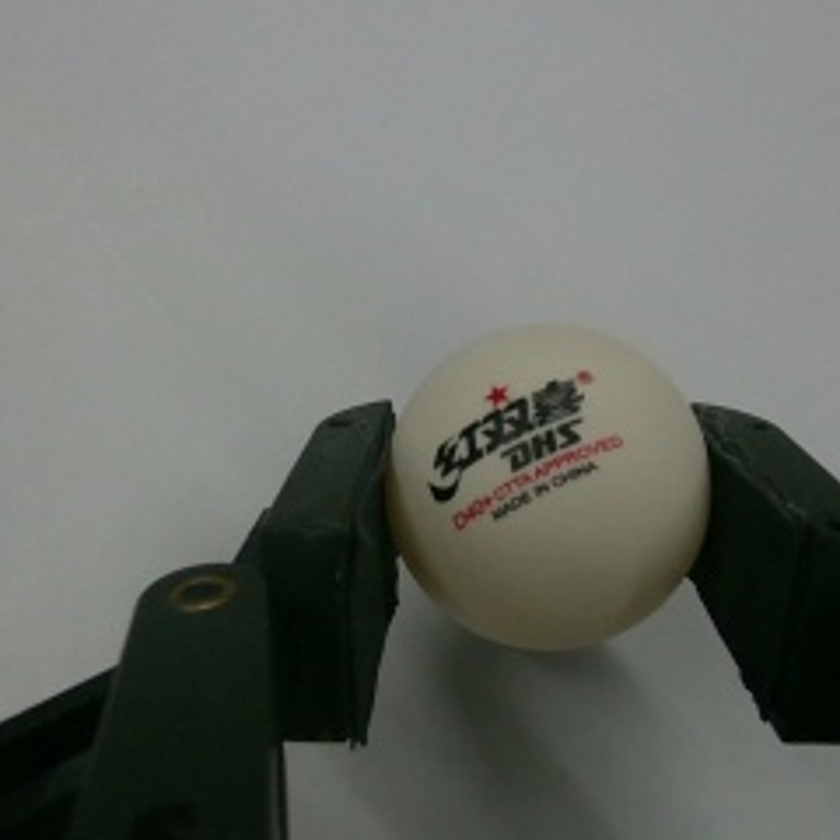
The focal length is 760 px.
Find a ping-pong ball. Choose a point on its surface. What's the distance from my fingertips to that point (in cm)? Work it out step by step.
Where the fingertips would meet: at (537, 477), depth ≈ 11.2 cm
Ping-pong ball: at (547, 481), depth ≈ 6.9 cm
Ahead = object depth − fingertip depth = 6.9 − 11.2 = -4.3 cm
Right of the fingertips ≈ -0.3 cm
Down from the fingertips ≈ -0.3 cm
Total distance = √(ahead² + right² + down²) = √((-4.3)² + (-0.3)² + (-0.3)²) = 4.3 cm
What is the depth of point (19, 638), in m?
0.115
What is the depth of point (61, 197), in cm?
15.5
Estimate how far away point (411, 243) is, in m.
0.159
